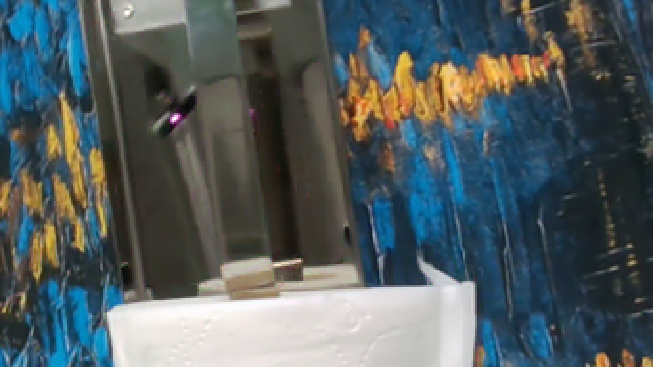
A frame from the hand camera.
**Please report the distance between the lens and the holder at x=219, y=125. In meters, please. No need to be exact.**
It's 0.32 meters away.

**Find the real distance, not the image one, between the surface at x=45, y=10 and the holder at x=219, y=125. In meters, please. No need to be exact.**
0.11 meters or so.

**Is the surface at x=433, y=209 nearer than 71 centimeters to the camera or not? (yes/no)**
yes

